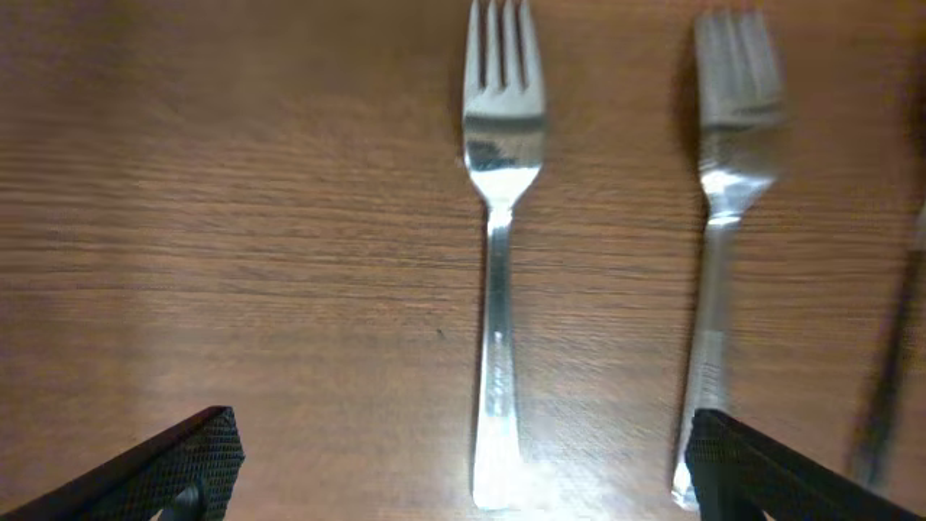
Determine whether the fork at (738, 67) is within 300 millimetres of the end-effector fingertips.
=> yes
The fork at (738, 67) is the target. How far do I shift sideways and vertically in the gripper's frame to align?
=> right by 97 millimetres and up by 65 millimetres
